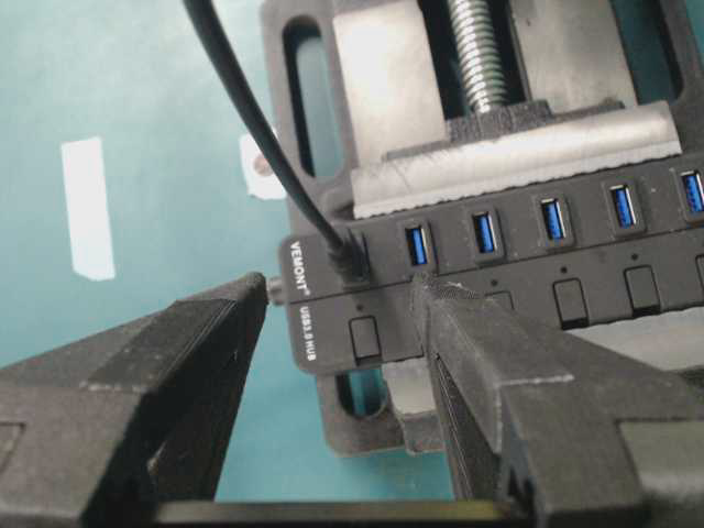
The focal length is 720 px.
1. Roughly how far is the spot at column 440, row 121 from the spot at column 425, row 193 in the actual scene? Use cm. Return JSON.
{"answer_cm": 4.2}
2. Roughly how far is the spot at column 468, row 267 from the spot at column 140, row 167 in the actual scene? Use cm. Return JSON.
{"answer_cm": 15.6}
3. Roughly how far is the spot at column 92, row 317 from the spot at column 384, row 486 in the actual scene? Use cm. Return JSON.
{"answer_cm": 13.6}
